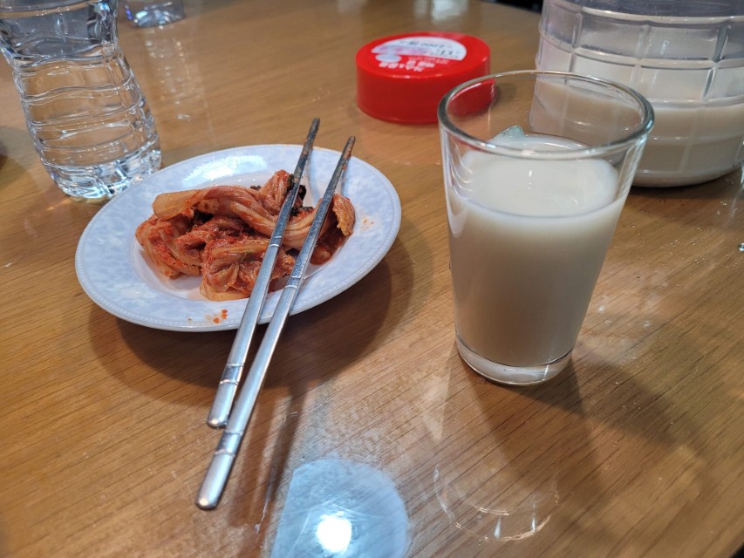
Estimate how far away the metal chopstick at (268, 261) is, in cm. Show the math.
Opposite edges: (319, 120), (213, 427)
True size ≈ 15.3 cm
Size in the image = √((319 - 213)² + (427 - 120)²) = 325 px
Focal length ≈ 560 px
Distance from the camera = focal length · true size / size in the image = 560 · 15.3 / 325 = 26.4 cm
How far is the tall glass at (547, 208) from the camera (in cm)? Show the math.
Opposite edges: (575, 74), (470, 369)
True size ≈ 12.0 cm
Size in the image = √((575 - 470)² + (369 - 74)²) = 313 px
Distance from the camera = focal length · true size / size in the image = 560 · 12.0 / 313 = 21.5 cm
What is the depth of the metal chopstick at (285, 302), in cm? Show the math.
Opposite edges: (352, 137), (204, 510)
True size ≈ 17.5 cm
Size in the image = √((352 - 204)² + (510 - 137)²) = 401 px
Distance from the camera = focal length · true size / size in the image = 560 · 17.5 / 401 = 24.4 cm
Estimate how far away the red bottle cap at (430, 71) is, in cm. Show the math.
Opposite edges: (355, 72), (490, 72)
True size ≈ 10.6 cm
Size in the image = 490 - 355 = 135 px
Distance from the camera = focal length · true size / size in the image = 560 · 10.6 / 135 = 44.0 cm
